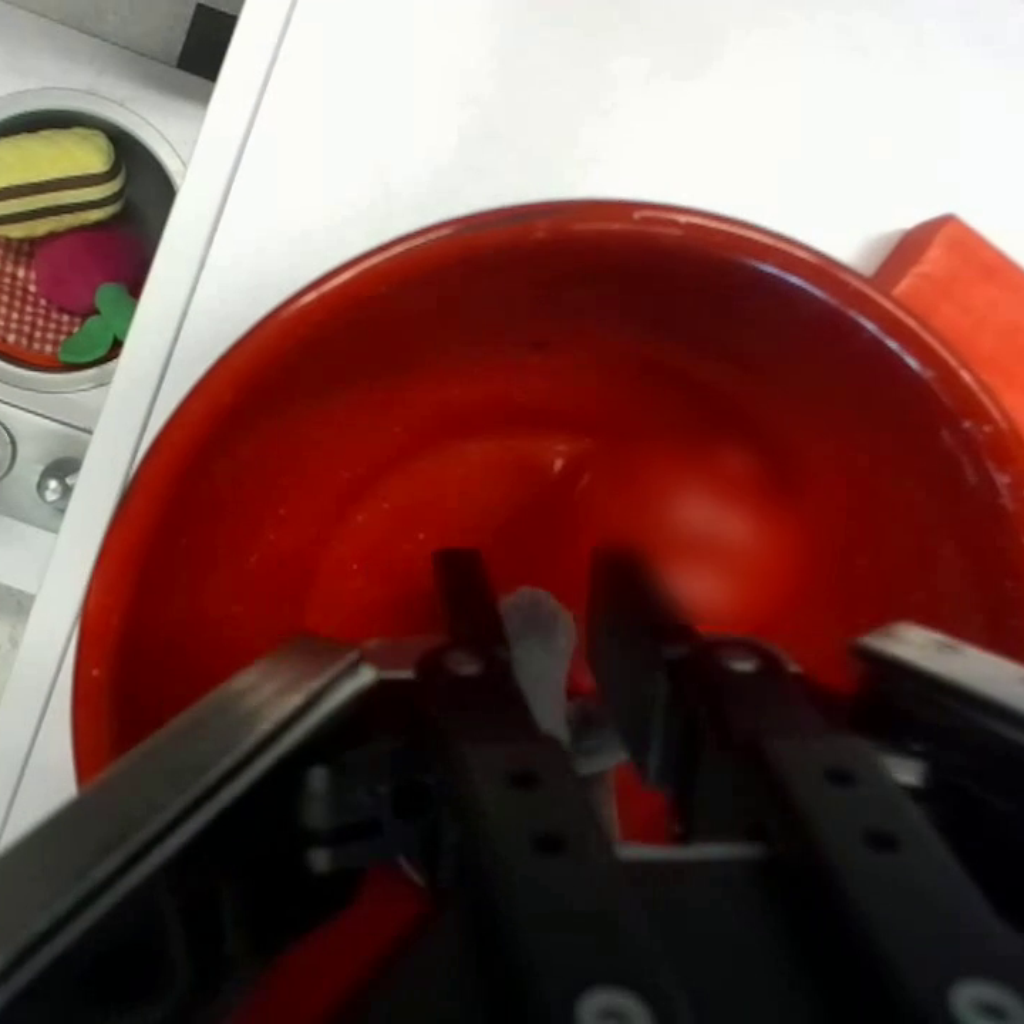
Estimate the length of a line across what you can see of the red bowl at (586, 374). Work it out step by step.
Physical size ≈ 13.5 cm
Edge pixels: (120, 509), (1012, 427)
Size in pixels = √((1012 − 120)² + (509 − 427)²) = 896 px
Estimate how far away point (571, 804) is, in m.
0.094
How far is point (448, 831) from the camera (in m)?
0.103
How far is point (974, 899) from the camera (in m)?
0.079
